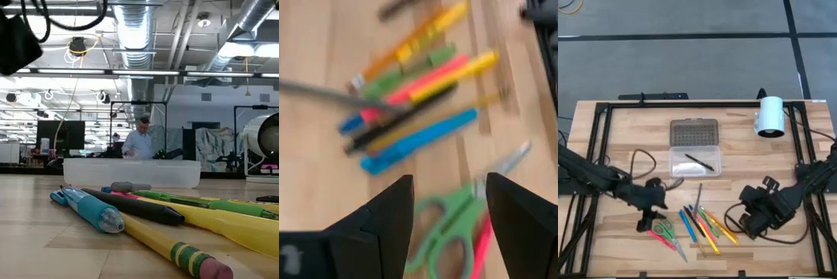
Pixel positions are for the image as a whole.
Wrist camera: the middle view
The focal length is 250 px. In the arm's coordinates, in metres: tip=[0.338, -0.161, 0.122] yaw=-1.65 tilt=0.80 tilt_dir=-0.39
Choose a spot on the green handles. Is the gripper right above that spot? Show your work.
Green handles: pixel (448, 225)
Spot straight below the gripper: (399, 218)
Offset right in the image ≈ 0.045 m
Offset up in the image ≈ -0.006 m
Image right, in the arm's axes = (cos(yaw), sin(yaw)) = (cos(-1.65), sin(-1.65)) = (-0.079, -0.997)
Image up, in the arm's axes = (-sin(yaw), cos(yaw)) = (0.997, -0.079)
Move = offset right × image right + offset up × image up = 0.045 × (-0.079, -0.997) + (-0.006) × (0.997, -0.079) = (-0.010, -0.044) m
New position = tip + move = (0.338, -0.161) + (-0.010, -0.044) = (0.328, -0.205) m
Distance to move = √((-0.010)² + (-0.044)²) = 0.045 m
Lined up (within 0.02 m)? 0.045 ≥ 0.02, so no
